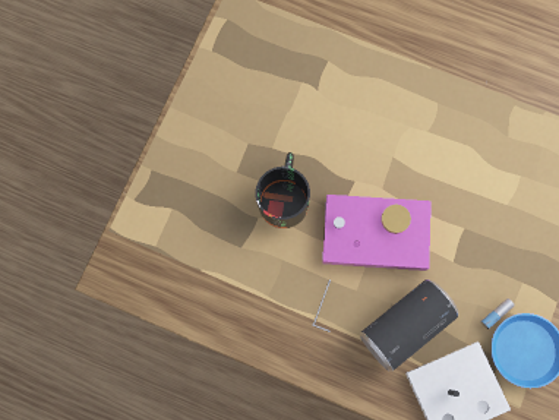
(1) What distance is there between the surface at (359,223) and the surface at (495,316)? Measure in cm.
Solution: 23
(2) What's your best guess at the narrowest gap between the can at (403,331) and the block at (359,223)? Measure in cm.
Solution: 2
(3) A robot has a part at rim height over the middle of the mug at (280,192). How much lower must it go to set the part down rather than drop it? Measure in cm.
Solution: 6
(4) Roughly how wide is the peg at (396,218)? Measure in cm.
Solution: 4
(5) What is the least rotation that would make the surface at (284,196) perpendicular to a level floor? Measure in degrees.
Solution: 90
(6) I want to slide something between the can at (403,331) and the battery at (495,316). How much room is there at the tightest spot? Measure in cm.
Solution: 4
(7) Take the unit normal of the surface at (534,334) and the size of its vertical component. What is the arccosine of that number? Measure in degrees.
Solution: 1
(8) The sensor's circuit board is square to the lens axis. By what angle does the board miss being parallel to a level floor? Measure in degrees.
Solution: 13
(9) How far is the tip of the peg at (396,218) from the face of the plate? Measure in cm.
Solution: 1
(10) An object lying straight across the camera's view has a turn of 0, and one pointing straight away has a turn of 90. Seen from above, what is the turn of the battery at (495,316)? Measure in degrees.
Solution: 40
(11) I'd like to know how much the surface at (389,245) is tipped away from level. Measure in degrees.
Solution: 0
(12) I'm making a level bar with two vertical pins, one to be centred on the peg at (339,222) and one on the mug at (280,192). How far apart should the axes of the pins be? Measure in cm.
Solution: 9
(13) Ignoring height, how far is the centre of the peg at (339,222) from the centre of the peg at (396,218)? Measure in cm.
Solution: 8
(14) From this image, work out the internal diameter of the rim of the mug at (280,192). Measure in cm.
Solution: 7
